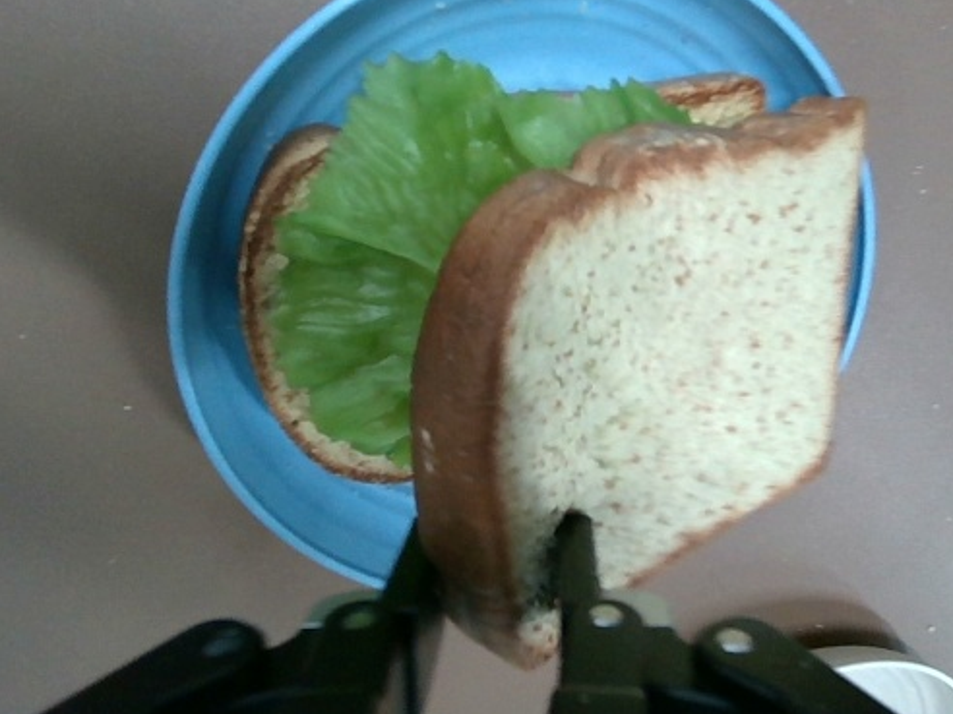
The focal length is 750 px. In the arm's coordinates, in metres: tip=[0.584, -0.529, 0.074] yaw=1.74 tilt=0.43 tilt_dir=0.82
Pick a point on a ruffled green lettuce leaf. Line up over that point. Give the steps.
Ruffled green lettuce leaf: at (388, 231)
Spot straight below the gripper: (501, 559)
Gap right in the picture ≈ -0.015 m
Gap up in the picture ≈ 0.067 m
Picture right, in the arm's axes = (cos(yaw), sin(yaw)) = (cos(1.74), sin(1.74)) = (-0.168, 0.986)
Picture up, in the arm's axes = (-sin(yaw), cos(yaw)) = (-0.986, -0.168)
Move = gap right × picture right + gap up × picture up = -0.015 × (-0.168, 0.986) + 0.067 × (-0.986, -0.168) = (-0.064, -0.026) m
New position = tip + move = (0.584, -0.529) + (-0.064, -0.026) = (0.520, -0.555) m
Distance to move = √((-0.064)² + (-0.026)²) = 0.069 m
Lined up before moving (within 0.02 m)? 0.069 ≥ 0.02, so no
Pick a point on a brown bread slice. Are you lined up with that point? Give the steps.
Brown bread slice: at (276, 208)
Spot straight below the gripper: (501, 559)
Gap right in the picture ≈ -0.039 m
Gap up in the picture ≈ 0.067 m
Picture right, in the arm's axes = (cos(yaw), sin(yaw)) = (cos(1.74), sin(1.74)) = (-0.168, 0.986)
Picture up, in the arm's axes = (-sin(yaw), cos(yaw)) = (-0.986, -0.168)
Move = gap right × picture right + gap up × picture up = -0.039 × (-0.168, 0.986) + 0.067 × (-0.986, -0.168) = (-0.060, -0.050) m
New position = tip + move = (0.584, -0.529) + (-0.060, -0.050) = (0.524, -0.579) m
Distance to move = √((-0.060)² + (-0.050)²) = 0.078 m
Lined up (within 0.02 m)? 0.078 ≥ 0.02, so no
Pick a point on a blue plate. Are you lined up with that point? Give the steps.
Blue plate: at (243, 173)
Spot straight below the gripper: (501, 559)
Gap right in the picture ≈ -0.046 m
Gap up in the picture ≈ 0.073 m
Picture right, in the arm's axes = (cos(yaw), sin(yaw)) = (cos(1.74), sin(1.74)) = (-0.168, 0.986)
Picture up, in the arm's axes = (-sin(yaw), cos(yaw)) = (-0.986, -0.168)
Move = gap right × picture right + gap up × picture up = -0.046 × (-0.168, 0.986) + 0.073 × (-0.986, -0.168) = (-0.064, -0.058) m
New position = tip + move = (0.584, -0.529) + (-0.064, -0.058) = (0.520, -0.587) m
Distance to move = √((-0.064)² + (-0.058)²) = 0.086 m
Lined up (within 0.02 m)? 0.086 ≥ 0.02, so no
